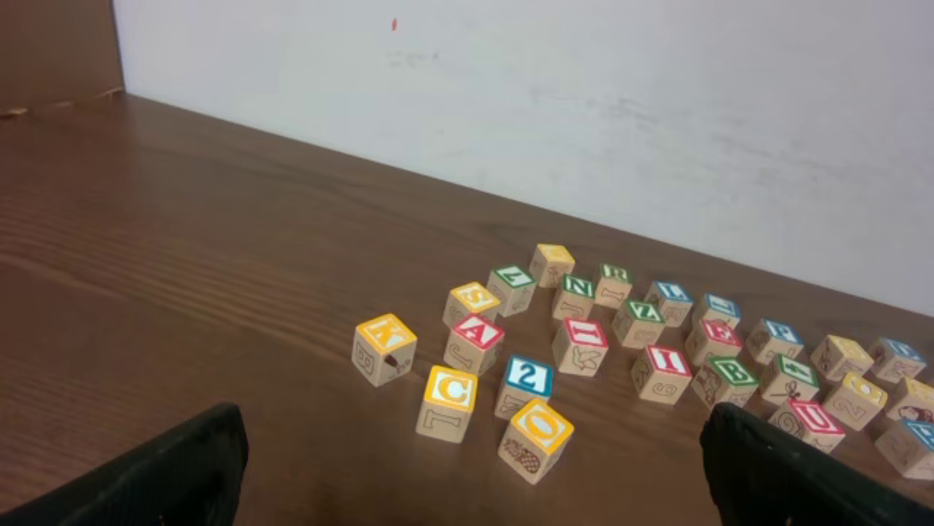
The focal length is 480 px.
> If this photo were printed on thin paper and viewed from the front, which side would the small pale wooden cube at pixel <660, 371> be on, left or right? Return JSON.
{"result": "right"}
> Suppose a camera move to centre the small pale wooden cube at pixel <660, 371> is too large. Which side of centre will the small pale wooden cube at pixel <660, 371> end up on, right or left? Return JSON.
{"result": "left"}
